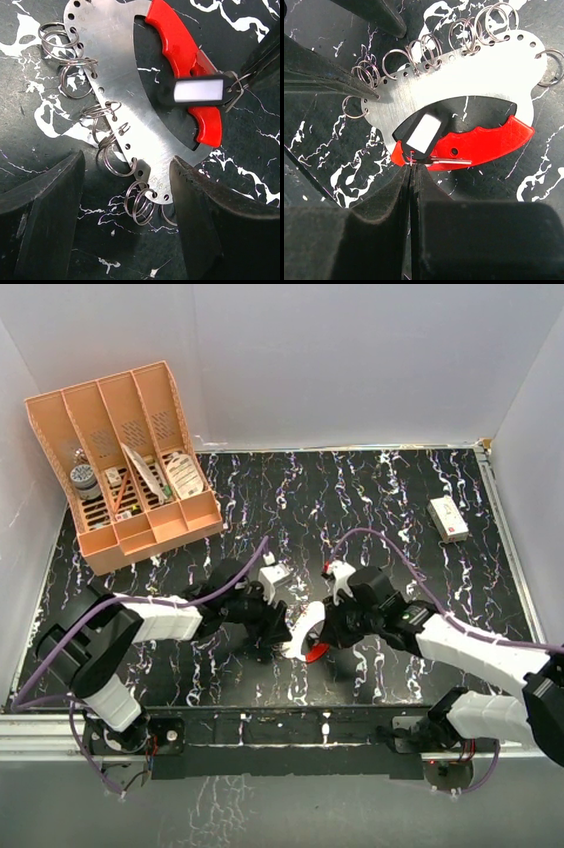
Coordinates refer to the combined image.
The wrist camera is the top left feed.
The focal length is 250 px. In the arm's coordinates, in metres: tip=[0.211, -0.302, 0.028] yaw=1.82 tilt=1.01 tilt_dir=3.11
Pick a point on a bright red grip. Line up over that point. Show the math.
Bright red grip: pixel (180, 37)
Going straight down, the gripper lands at: (118, 161)
Offset right in the picture ≈ 0.045 m
Offset up in the picture ≈ 0.089 m
Picture right, in the arm's axes = (cos(yaw), sin(yaw)) = (cos(1.82), sin(1.82)) = (-0.247, 0.969)
Picture up, in the arm's axes = (-sin(yaw), cos(yaw)) = (-0.969, -0.247)
Move = offset right × picture right + offset up × picture up = 0.045 × (-0.247, 0.969) + 0.089 × (-0.969, -0.247) = (-0.097, 0.022) m
Goal = tip + move = (0.211, -0.302) + (-0.097, 0.022) = (0.114, -0.280) m
Distance to move = √((-0.097)² + 0.022²) = 0.099 m
Already lined up (within 0.02 m)? 0.099 ≥ 0.02, so no
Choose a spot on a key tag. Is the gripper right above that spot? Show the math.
Key tag: pixel (199, 91)
Going straight down, the gripper lands at: (118, 161)
Offset right in the picture ≈ 0.040 m
Offset up in the picture ≈ 0.043 m
Picture right, in the arm's axes = (cos(yaw), sin(yaw)) = (cos(1.82), sin(1.82)) = (-0.247, 0.969)
Picture up, in the arm's axes = (-sin(yaw), cos(yaw)) = (-0.969, -0.247)
Move = offset right × picture right + offset up × picture up = 0.040 × (-0.247, 0.969) + 0.043 × (-0.969, -0.247) = (-0.052, 0.028) m
Goal = tip + move = (0.211, -0.302) + (-0.052, 0.028) = (0.159, -0.274) m
Distance to move = √((-0.052)² + 0.028²) = 0.059 m
Lined up (within 0.02 m)? 0.059 ≥ 0.02, so no
